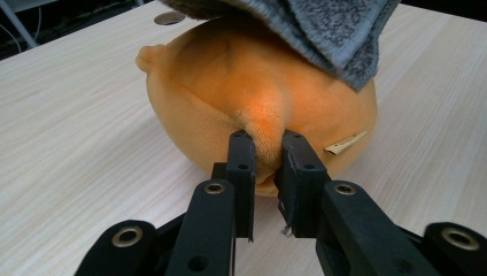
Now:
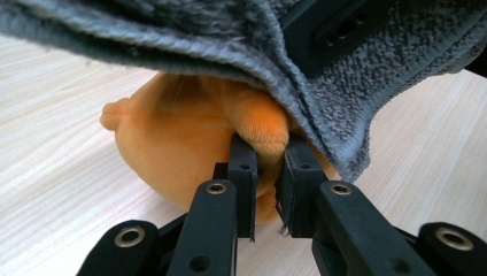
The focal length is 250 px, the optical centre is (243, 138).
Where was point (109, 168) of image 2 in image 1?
[146, 156]
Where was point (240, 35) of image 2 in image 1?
moved
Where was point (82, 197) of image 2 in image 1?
[125, 183]
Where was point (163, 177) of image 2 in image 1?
[203, 145]
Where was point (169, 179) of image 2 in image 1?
[209, 146]
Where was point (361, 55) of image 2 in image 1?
out of view
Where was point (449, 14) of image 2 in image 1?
out of view
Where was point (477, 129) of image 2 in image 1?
out of view
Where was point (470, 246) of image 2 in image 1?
on the gripper
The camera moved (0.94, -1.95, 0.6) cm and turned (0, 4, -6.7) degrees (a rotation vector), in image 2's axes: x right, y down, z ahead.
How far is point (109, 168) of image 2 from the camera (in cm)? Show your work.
Match in image 1: (146, 156)
Lens distortion: small
With the camera's turn undone = (146, 156) rotated by (0, -4, 6.7) degrees = (124, 144)
Shift in y = 144 - 168 = -24 px
Pixels from centre = 144 - 138 = 6 px
Depth = (focal length * move down - pixels from centre * move ahead) / shift = (250 * (-1.95) - 6 * 0.6) / (-24) = (-487.5 - 3.6) / (-24) = -491.1 / (-24) = 20.5 cm
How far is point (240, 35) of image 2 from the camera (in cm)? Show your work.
Match in image 1: it moved, so can't triangulate
Depth by eye ~ 7.5 cm
